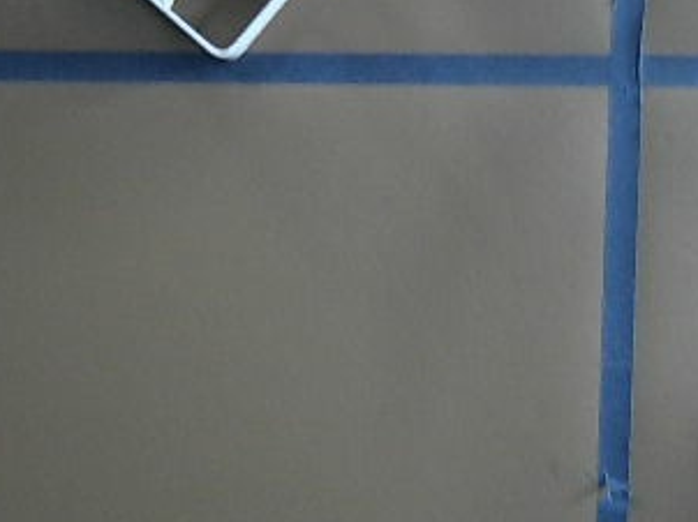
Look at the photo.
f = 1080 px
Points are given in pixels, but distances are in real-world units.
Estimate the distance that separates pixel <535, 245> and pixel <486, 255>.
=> About 15 millimetres.
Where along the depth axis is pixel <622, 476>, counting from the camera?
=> About 343 millimetres.
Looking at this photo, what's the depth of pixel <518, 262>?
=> About 337 millimetres.
